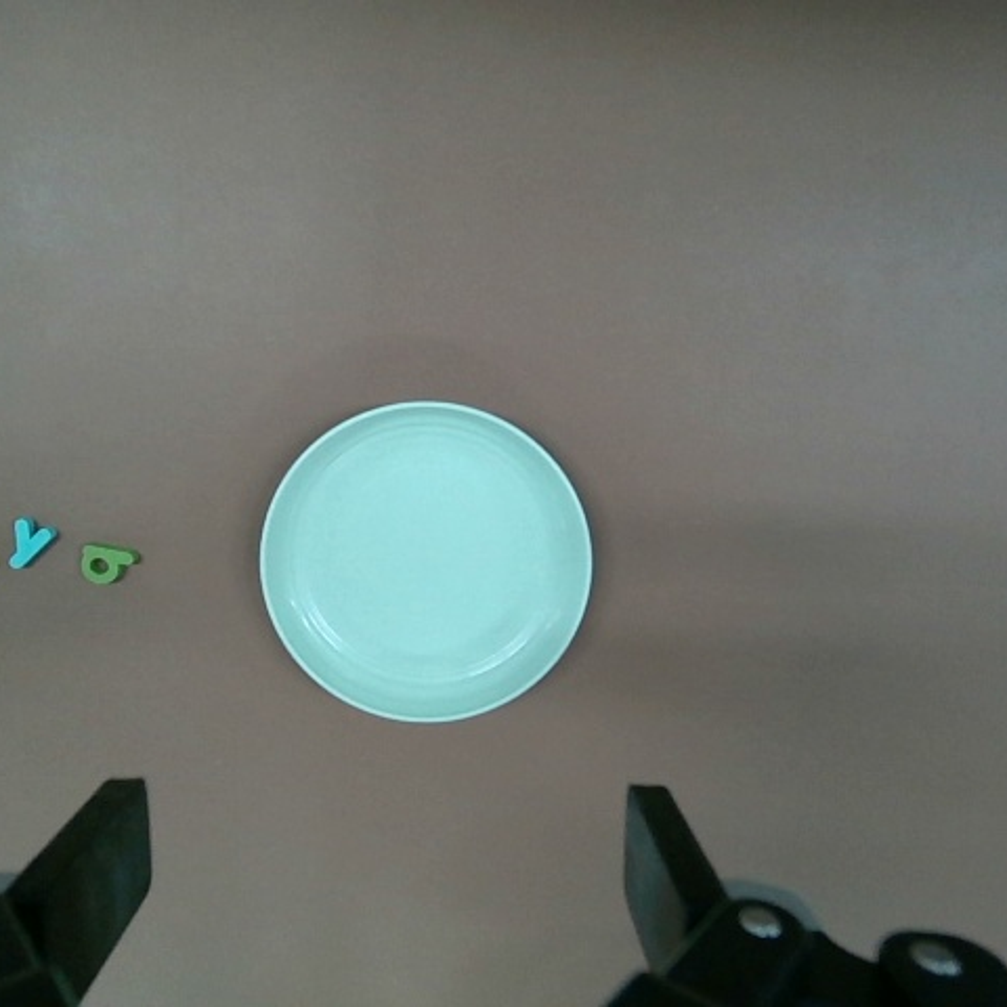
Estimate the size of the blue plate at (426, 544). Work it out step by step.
Physical size ≈ 19.7 cm
Opposite edges: (261, 562), (590, 562)
Apparent size = 590 - 261 = 329 px
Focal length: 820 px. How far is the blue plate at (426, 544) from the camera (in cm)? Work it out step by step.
Distance from the camera = focal length * physical size / apparent size = 820 * 19.7 / 329 = 49.1 cm
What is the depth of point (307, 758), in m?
0.54
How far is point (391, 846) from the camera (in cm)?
55.3
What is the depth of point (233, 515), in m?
0.51
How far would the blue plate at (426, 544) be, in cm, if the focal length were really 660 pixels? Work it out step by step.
Distance from the camera = focal length * physical size / apparent size = 660 * 19.7 / 329 = 39.5 cm
